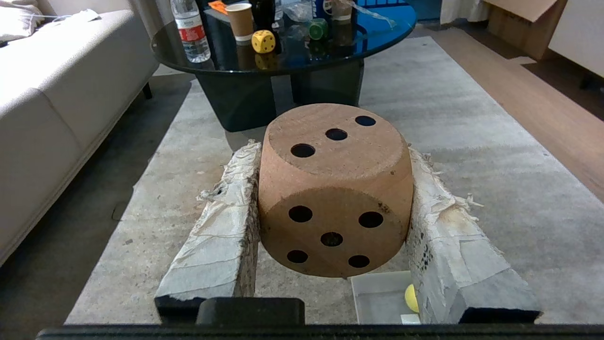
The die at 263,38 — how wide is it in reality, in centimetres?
6.6 cm

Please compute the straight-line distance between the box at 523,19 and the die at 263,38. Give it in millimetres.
1644 mm

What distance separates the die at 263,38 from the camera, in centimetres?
83.8 cm

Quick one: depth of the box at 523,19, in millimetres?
1668 mm

